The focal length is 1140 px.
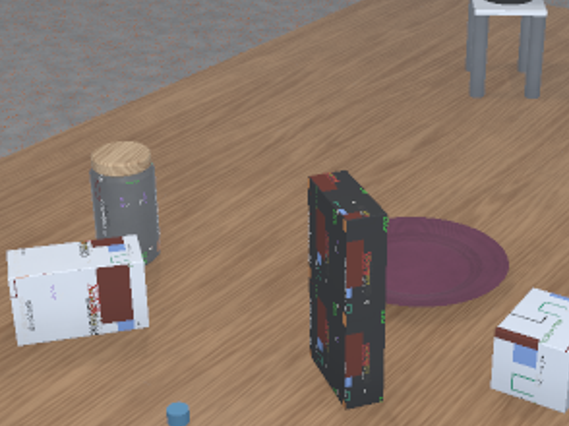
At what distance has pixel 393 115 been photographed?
1644 mm

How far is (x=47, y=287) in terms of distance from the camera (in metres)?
1.106

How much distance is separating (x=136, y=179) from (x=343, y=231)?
33.7cm

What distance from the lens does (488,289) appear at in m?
1.175

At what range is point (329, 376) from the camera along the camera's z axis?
1.050 meters

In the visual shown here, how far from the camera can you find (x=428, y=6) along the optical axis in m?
2.118

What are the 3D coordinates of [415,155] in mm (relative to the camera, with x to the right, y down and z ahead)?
(173, -76, 1515)

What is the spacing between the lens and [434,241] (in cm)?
128.9

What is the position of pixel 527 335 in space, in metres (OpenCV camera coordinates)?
(0.215, 0.109, 1.006)

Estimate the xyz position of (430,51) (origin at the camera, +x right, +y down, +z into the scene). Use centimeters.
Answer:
(24.3, -26.8, 189.2)

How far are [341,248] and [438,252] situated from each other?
33.4 cm

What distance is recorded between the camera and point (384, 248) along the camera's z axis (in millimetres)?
960

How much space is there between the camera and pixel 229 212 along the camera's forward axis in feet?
4.521

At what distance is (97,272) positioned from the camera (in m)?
1.111
